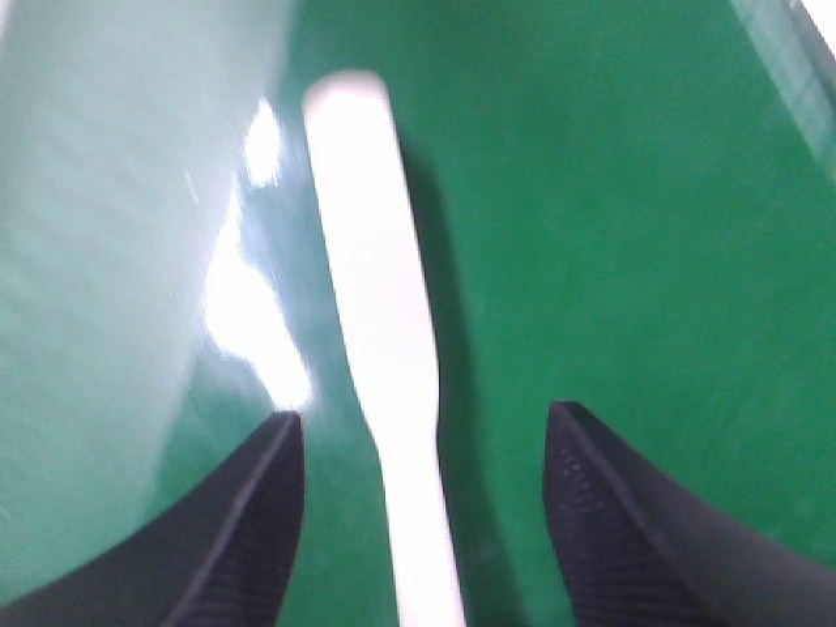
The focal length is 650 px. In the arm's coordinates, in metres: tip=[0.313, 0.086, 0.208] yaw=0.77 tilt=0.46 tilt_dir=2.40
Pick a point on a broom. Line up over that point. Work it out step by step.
Broom: at (372, 301)
Spot straight below the gripper: (422, 401)
Error right in the picture ≈ -0.021 m
Error up in the picture ≈ 0.040 m
Picture right, in the arm's axes = (cos(yaw), sin(yaw)) = (cos(0.77), sin(0.77)) = (0.718, 0.696)
Picture up, in the arm's axes = (-sin(yaw), cos(yaw)) = (-0.696, 0.718)
Move = error right × picture right + error up × picture up = -0.021 × (0.718, 0.696) + 0.040 × (-0.696, 0.718) = (-0.043, 0.014) m
Target = tip + move = (0.313, 0.086) + (-0.043, 0.014) = (0.270, 0.100) m
Distance to move = √((-0.043)² + 0.014²) = 0.045 m
Lined up to begin with (within 0.02 m)? 0.045 ≥ 0.02, so no
